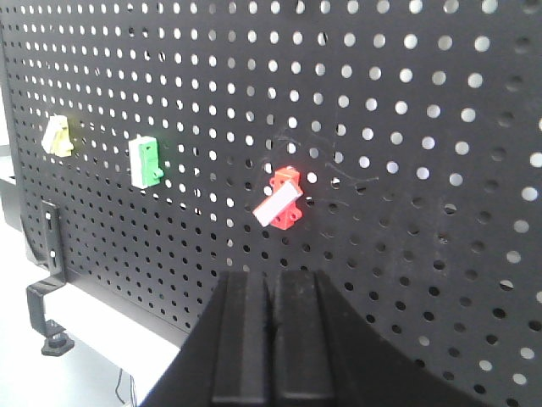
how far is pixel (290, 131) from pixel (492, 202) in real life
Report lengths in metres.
0.122 m.
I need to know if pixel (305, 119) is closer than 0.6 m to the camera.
Yes.
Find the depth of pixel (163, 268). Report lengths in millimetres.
376 mm.
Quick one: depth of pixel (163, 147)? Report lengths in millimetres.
340 mm.
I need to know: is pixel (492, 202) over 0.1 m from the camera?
Yes.
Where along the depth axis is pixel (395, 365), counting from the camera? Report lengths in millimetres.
71 mm.
